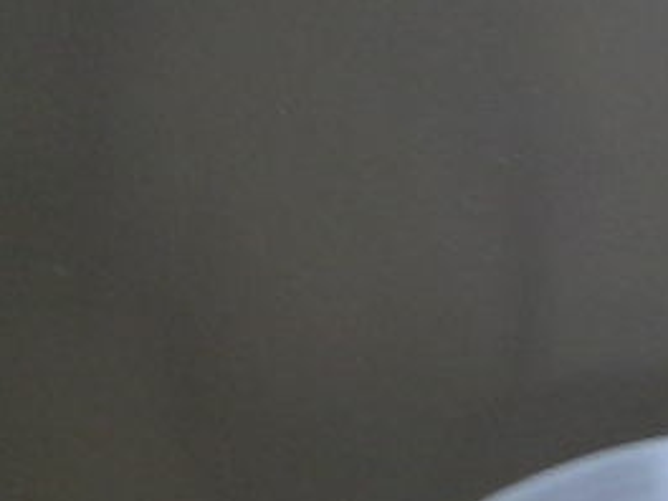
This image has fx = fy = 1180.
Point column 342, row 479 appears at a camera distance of 244 millimeters.
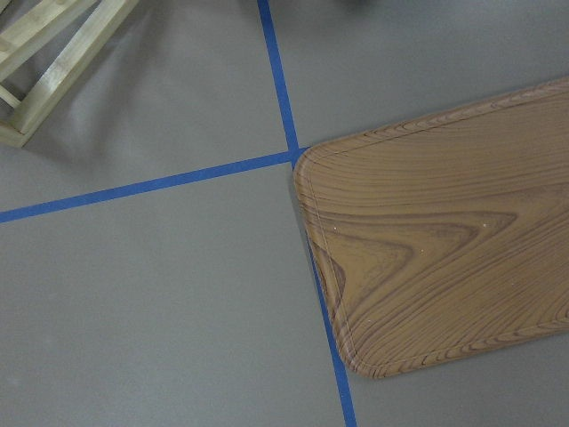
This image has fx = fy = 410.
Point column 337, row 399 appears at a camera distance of 376 millimeters.
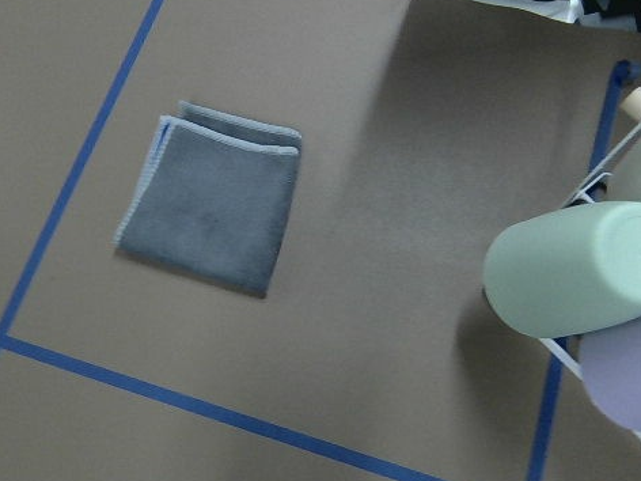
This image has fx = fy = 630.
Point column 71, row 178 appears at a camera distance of 511 millimeters.
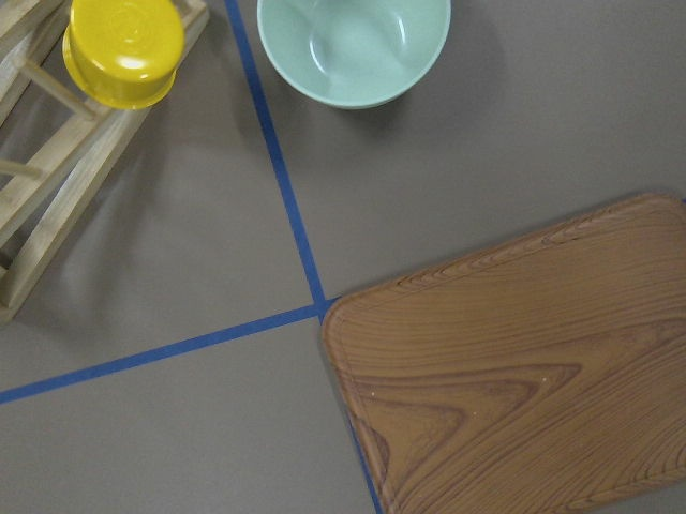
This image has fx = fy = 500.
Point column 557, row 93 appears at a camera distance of 393 millimeters.
